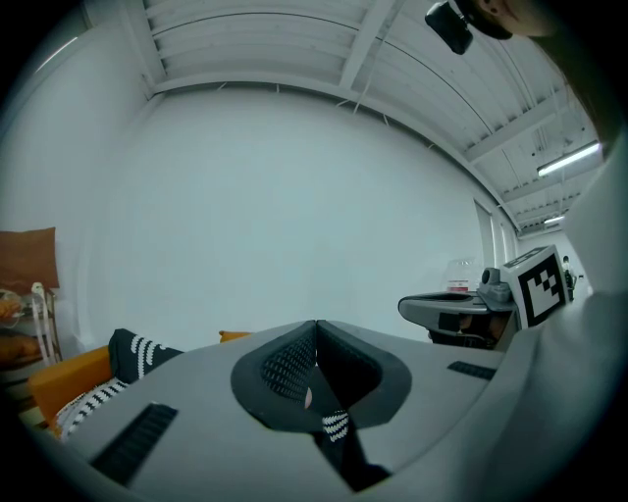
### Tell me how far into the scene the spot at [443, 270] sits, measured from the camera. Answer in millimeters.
Somewhere near 1110 millimeters.

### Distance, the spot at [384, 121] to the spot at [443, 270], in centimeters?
Approximately 171.2 centimeters.

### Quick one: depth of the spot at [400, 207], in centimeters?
109.3 centimeters.

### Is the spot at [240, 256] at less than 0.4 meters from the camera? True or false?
False

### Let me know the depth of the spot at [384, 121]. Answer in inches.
That's 51.4 inches.

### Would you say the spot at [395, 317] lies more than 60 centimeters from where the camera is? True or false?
True

